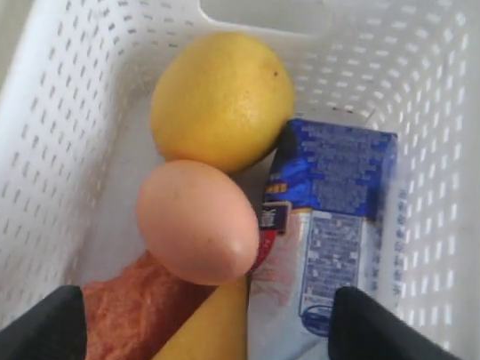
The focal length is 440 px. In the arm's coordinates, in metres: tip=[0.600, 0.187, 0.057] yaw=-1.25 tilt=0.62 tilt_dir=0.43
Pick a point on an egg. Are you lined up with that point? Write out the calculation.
Egg: at (197, 221)
Where the gripper would land if it went straight down: (215, 316)
Error right in the image ≈ -0.007 m
Error up in the image ≈ 0.034 m
Image right, in the arm's axes = (cos(yaw), sin(yaw)) = (cos(-1.25), sin(-1.25)) = (0.315, -0.949)
Image up, in the arm's axes = (-sin(yaw), cos(yaw)) = (0.949, 0.315)
Move = error right * image right + error up * image up = -0.007 * (0.315, -0.949) + 0.034 * (0.949, 0.315) = (0.030, 0.017) m
Target = tip + move = (0.600, 0.187) + (0.030, 0.017) = (0.630, 0.204) m
Length of the move = sqrt(0.030^2 + 0.017^2) = 0.034 m
Lined up (within 0.02 m)? 0.034 >= 0.02, so no
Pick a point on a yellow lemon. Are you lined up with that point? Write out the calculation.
Yellow lemon: at (222, 99)
Where the gripper would land if it went straight down: (215, 316)
Error right in the image ≈ 0.002 m
Error up in the image ≈ 0.082 m
Image right, in the arm's axes = (cos(yaw), sin(yaw)) = (cos(-1.25), sin(-1.25)) = (0.315, -0.949)
Image up, in the arm's axes = (-sin(yaw), cos(yaw)) = (0.949, 0.315)
Move = error right * image right + error up * image up = 0.002 * (0.315, -0.949) + 0.082 * (0.949, 0.315) = (0.078, 0.024) m
Target = tip + move = (0.600, 0.187) + (0.078, 0.024) = (0.678, 0.211) m
Length of the move = sqrt(0.078^2 + 0.024^2) = 0.082 m
Lined up (within 0.02 m)? 0.082 >= 0.02, so no
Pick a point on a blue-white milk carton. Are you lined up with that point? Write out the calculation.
Blue-white milk carton: at (324, 257)
Where the gripper would land if it went straight down: (215, 316)
Error right in the image ≈ 0.039 m
Error up in the image ≈ 0.022 m
Image right, in the arm's axes = (cos(yaw), sin(yaw)) = (cos(-1.25), sin(-1.25)) = (0.315, -0.949)
Image up, in the arm's axes = (-sin(yaw), cos(yaw)) = (0.949, 0.315)
Move = error right * image right + error up * image up = 0.039 * (0.315, -0.949) + 0.022 * (0.949, 0.315) = (0.033, -0.030) m
Target = tip + move = (0.600, 0.187) + (0.033, -0.030) = (0.633, 0.157) m
Length of the move = sqrt(0.033^2 + (-0.030)^2) = 0.045 m
Lined up (within 0.02 m)? 0.045 >= 0.02, so no
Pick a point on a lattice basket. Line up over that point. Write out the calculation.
Lattice basket: at (4, 159)
Where the gripper would land if it went straight down: (215, 316)
Error right in the image ≈ -0.066 m
Error up in the image ≈ 0.047 m
Image right, in the arm's axes = (cos(yaw), sin(yaw)) = (cos(-1.25), sin(-1.25)) = (0.315, -0.949)
Image up, in the arm's axes = (-sin(yaw), cos(yaw)) = (0.949, 0.315)
Move = error right * image right + error up * image up = -0.066 * (0.315, -0.949) + 0.047 * (0.949, 0.315) = (0.024, 0.077) m
Target = tip + move = (0.600, 0.187) + (0.024, 0.077) = (0.624, 0.264) m
Length of the move = sqrt(0.024^2 + 0.077^2) = 0.081 m
Already lined up (within 0.02 m)? 0.081 >= 0.02, so no
